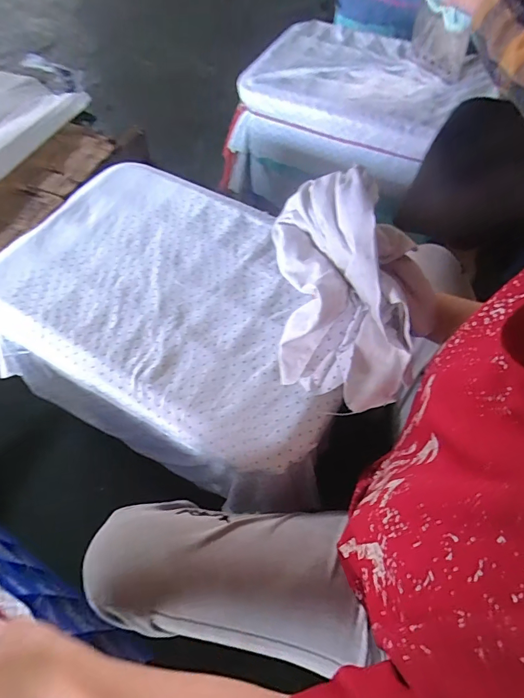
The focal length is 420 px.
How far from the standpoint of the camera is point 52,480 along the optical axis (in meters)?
0.81

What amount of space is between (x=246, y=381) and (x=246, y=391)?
0.57 inches

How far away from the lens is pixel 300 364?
47.1 cm

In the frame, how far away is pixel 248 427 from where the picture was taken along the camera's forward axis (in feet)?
1.83

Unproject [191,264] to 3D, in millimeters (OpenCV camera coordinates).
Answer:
(-120, -145, 709)

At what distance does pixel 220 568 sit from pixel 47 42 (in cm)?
206.5

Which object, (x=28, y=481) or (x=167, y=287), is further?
(x=28, y=481)

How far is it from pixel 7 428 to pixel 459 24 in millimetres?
1338

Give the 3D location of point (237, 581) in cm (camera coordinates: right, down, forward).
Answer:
(-2.5, 23.9, 42.7)

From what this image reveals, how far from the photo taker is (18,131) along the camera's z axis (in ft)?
4.03

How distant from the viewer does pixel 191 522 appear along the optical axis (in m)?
0.47

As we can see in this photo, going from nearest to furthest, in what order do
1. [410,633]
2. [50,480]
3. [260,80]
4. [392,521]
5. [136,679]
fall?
[410,633] → [392,521] → [136,679] → [50,480] → [260,80]

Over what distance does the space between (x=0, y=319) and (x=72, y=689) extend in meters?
0.53

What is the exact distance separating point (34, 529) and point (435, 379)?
0.83 metres

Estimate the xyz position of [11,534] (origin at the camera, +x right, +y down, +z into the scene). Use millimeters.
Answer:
(-489, 362, 809)

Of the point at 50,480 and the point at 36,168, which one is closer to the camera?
the point at 50,480

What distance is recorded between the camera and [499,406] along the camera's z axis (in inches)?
9.93

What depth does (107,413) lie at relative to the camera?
720mm

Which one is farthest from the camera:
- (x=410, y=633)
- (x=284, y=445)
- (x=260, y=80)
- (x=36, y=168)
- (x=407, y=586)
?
(x=36, y=168)

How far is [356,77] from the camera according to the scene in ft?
3.30

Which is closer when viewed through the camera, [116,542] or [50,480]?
[116,542]

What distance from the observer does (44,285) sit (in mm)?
672

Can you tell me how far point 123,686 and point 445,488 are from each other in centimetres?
30.1
